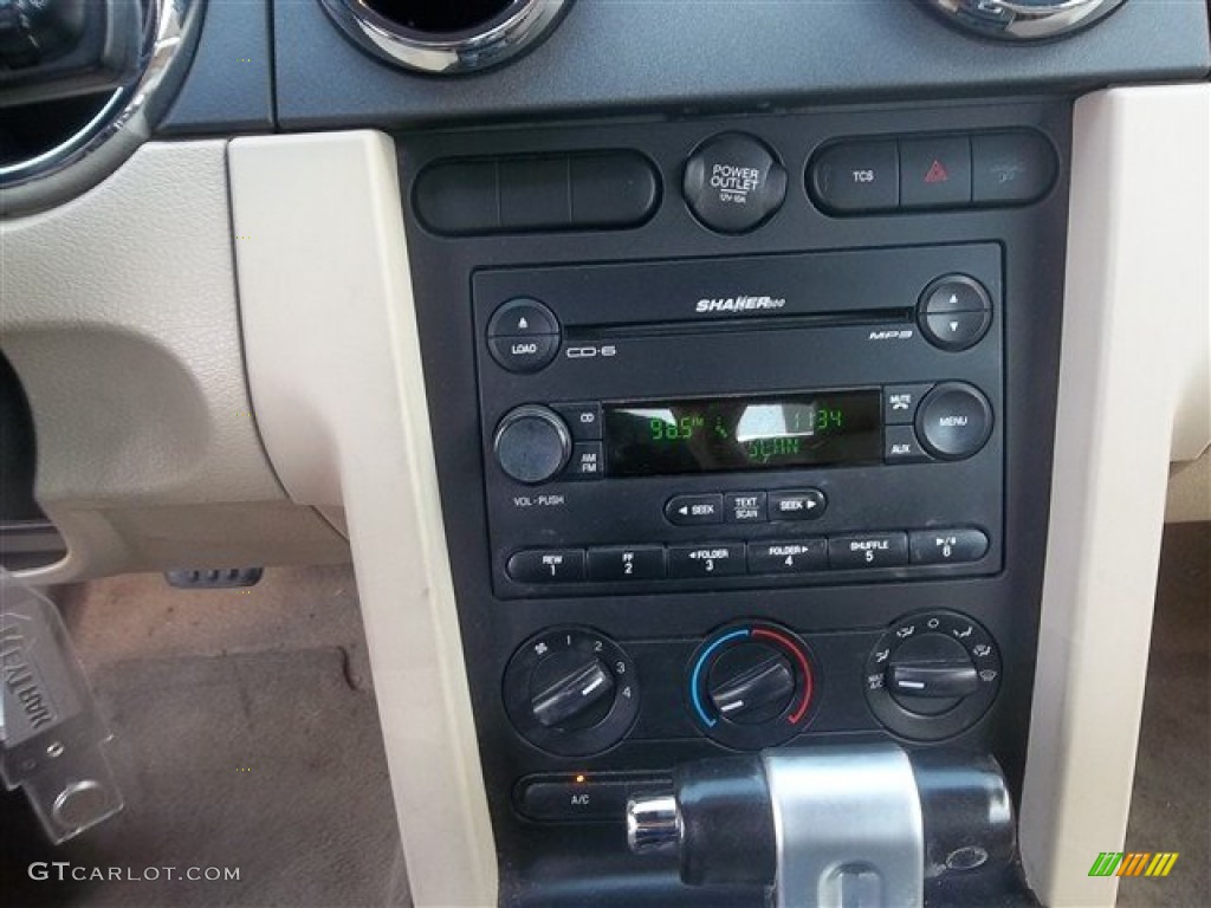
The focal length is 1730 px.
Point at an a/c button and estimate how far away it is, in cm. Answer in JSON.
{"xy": [574, 801], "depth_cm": 67.0}
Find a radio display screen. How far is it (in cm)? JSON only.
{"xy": [744, 434], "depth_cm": 63.7}
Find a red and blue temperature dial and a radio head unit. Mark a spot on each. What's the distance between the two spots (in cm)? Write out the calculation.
Red and blue temperature dial: at (751, 686), depth: about 65.0 cm
Radio head unit: at (743, 421), depth: about 63.6 cm
Gap across the image: about 9.9 cm
Depth gap = 65.0 - 63.6 = 1.4 cm
Total distance = sqrt(gap across the image^2 + depth gap^2) = sqrt(9.9^2 + 1.4^2) = 10.0 cm
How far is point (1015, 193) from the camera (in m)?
0.622
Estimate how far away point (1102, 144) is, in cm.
60.0
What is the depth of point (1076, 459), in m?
0.623
